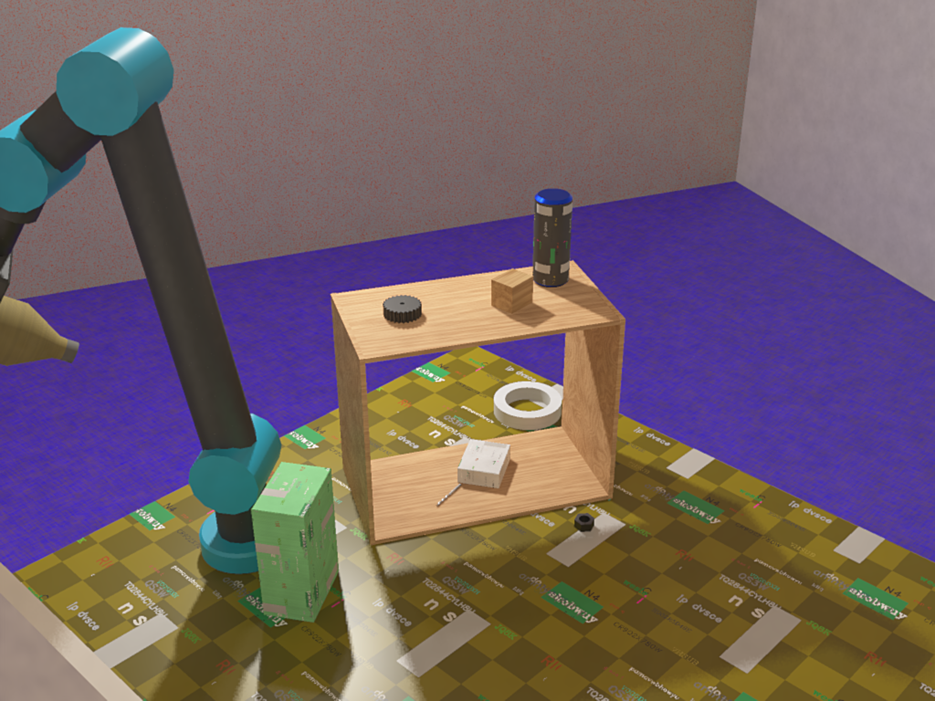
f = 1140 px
1. From the camera, how far is the block at (x=511, y=290)? Measure in m. Digits only.
1.55
2. What depth does the camera see the can at (x=551, y=237) at? Measure in m. Digits only.
1.60
3. Let me know the depth of the nut at (x=583, y=522). Measure in m. Digits only.
1.64
4. i need the depth for the spot at (x=692, y=641)
Measure in m. Digits only.
1.45
5. Which is the more distant of the spot at (x=520, y=394) and the spot at (x=685, y=94)?
spot at (x=685, y=94)
